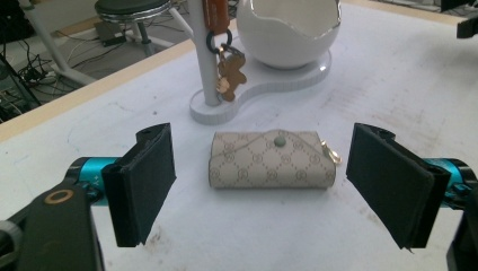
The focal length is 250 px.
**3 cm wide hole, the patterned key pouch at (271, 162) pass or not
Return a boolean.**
False

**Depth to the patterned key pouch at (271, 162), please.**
Approximately 0.213 m

